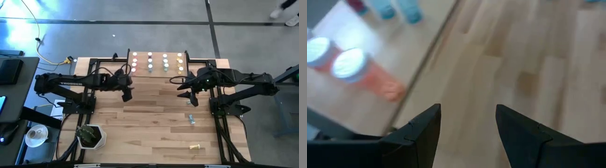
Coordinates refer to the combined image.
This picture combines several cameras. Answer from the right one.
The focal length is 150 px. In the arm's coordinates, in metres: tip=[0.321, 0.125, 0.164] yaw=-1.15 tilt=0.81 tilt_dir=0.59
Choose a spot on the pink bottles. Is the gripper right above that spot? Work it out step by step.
Pink bottles: at (349, 65)
Going straight down, the gripper lands at: (481, 138)
Error right in the image ≈ -0.131 m
Error up in the image ≈ 0.059 m
Image right, in the arm's axes = (cos(yaw), sin(yaw)) = (cos(-1.15), sin(-1.15)) = (0.408, -0.913)
Image up, in the arm's axes = (-sin(yaw), cos(yaw)) = (0.913, 0.408)
Move = error right · image right + error up · image up = -0.131 · (0.408, -0.913) + 0.059 · (0.913, 0.408) = (0.000, 0.144) m
New position = tip + move = (0.321, 0.125) + (0.000, 0.144) = (0.321, 0.269) m
Length of the move = √(0.000² + 0.144²) = 0.144 m
Lined up (within 0.02 m)? 0.144 ≥ 0.02, so no
